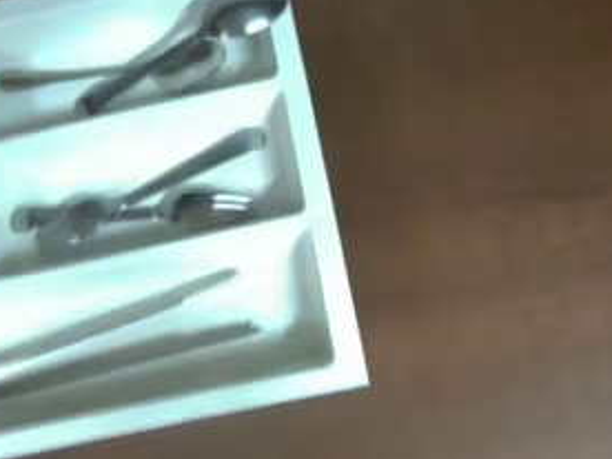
Q1. Checking: how far is the surface at (464, 355) from my camera right now, in cm? Return JSON.
A1. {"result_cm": 49.7}

Q2. Looking at this photo, what's the depth of the surface at (610, 236), in cm? Return JSON.
A2. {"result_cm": 50.3}

Q3. Quick sanity check: the surface at (606, 171) more than 100cm out from the camera? Return JSON.
A3. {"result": false}

